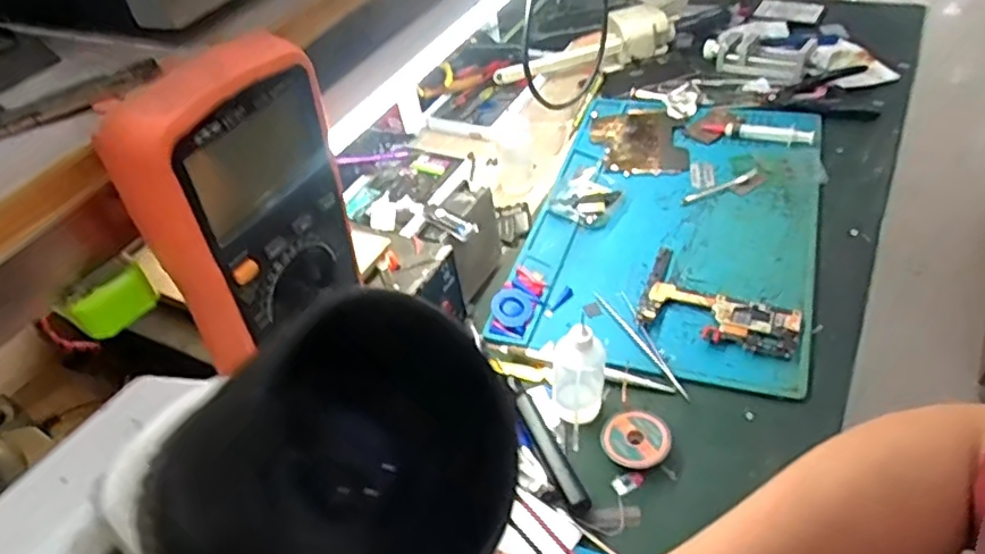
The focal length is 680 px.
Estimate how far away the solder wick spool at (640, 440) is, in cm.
46.7
